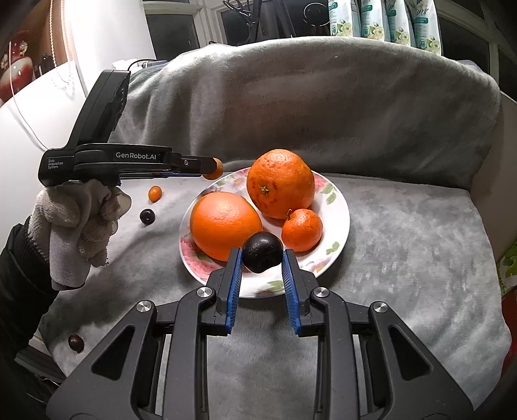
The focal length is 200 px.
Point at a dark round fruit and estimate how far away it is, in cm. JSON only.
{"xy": [262, 251], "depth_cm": 12.1}
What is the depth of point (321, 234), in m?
0.176
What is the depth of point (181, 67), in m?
0.239
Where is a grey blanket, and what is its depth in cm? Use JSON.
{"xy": [404, 258], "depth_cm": 15.6}
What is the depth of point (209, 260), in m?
0.184
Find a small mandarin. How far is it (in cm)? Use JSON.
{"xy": [301, 228], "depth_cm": 17.0}
